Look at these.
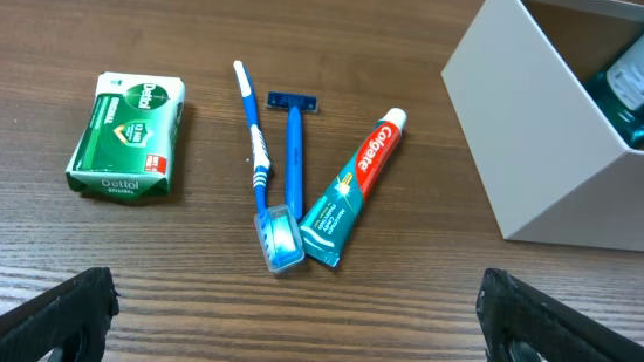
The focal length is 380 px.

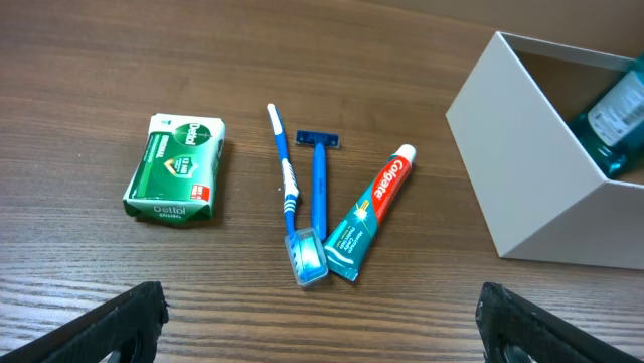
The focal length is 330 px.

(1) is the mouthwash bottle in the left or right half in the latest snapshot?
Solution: right
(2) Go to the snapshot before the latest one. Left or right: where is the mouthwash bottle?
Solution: right
